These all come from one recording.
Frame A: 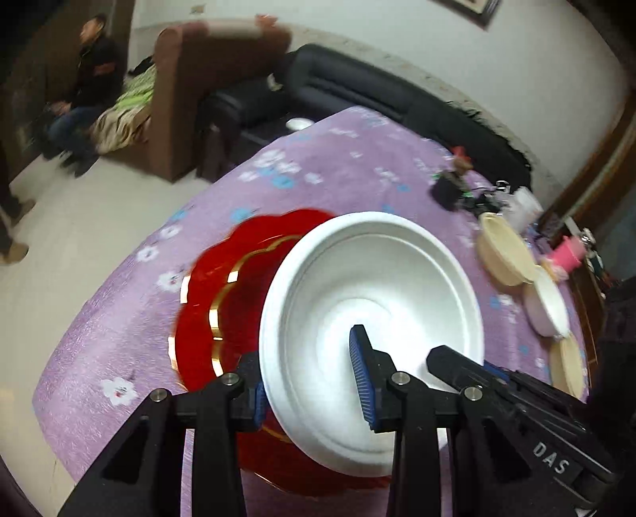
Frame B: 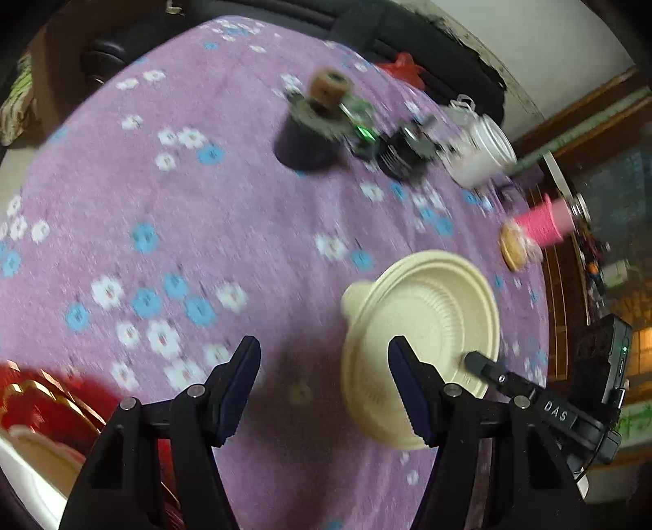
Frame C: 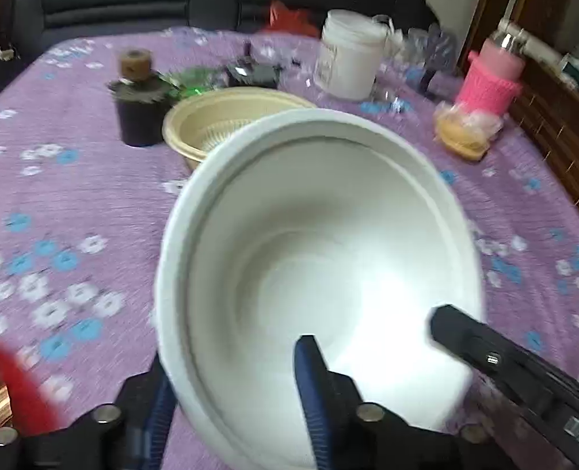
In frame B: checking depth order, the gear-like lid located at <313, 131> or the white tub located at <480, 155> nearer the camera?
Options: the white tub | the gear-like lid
the gear-like lid

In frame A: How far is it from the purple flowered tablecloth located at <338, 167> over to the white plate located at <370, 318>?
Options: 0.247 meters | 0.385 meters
0.247 meters

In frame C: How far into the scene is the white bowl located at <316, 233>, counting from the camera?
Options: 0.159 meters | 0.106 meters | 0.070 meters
0.159 meters

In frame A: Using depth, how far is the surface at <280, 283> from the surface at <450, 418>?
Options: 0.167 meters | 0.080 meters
0.080 meters

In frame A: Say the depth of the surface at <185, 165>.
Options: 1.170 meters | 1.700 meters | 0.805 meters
1.170 meters

